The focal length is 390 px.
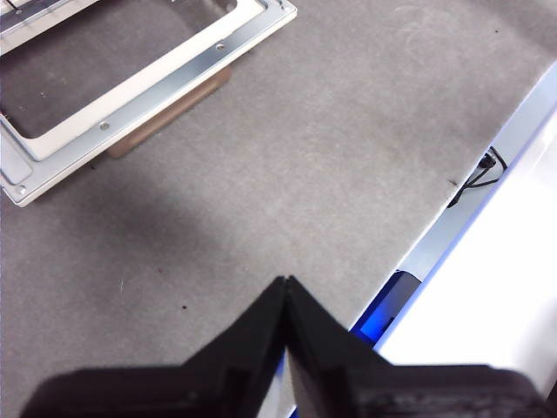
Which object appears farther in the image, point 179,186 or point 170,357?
point 179,186

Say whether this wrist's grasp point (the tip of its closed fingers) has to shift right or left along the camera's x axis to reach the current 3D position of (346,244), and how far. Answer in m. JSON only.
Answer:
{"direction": "right", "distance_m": 0.054}

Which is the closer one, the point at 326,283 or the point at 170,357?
the point at 170,357

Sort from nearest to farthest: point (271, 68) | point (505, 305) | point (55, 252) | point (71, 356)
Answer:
point (71, 356) → point (55, 252) → point (505, 305) → point (271, 68)

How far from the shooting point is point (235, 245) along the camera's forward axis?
1.116 feet

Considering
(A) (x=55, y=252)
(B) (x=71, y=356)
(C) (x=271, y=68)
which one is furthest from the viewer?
(C) (x=271, y=68)

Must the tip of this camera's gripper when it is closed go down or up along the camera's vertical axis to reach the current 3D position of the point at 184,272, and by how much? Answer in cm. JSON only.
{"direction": "down", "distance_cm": 2.2}

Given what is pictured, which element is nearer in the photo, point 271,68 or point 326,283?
point 326,283

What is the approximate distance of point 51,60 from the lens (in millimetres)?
384

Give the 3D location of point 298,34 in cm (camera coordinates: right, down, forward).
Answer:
(1.5, -18.6, 42.2)

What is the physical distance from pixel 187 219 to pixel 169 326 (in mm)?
89

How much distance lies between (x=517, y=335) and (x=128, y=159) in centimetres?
37.6

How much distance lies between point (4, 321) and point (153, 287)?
11.2 cm

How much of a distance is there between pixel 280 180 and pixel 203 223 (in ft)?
0.263

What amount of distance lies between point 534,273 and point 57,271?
413mm

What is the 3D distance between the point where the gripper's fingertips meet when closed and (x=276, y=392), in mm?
210

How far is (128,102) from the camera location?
0.323 metres

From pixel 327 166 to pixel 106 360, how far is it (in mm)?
245

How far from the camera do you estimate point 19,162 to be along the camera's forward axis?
0.297 metres

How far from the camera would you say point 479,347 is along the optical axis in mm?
337

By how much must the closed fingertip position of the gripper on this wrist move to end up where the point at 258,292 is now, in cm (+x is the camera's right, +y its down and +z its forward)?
(-2.3, 3.9, 20.6)

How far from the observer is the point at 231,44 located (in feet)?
1.159

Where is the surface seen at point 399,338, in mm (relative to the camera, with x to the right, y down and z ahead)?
(95, 107, 330)

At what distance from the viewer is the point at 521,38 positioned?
0.450 meters

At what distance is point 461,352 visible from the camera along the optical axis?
33.3 centimetres

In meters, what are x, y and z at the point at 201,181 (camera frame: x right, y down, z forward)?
(-0.075, -0.025, 0.357)

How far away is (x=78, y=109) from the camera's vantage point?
1.214 feet
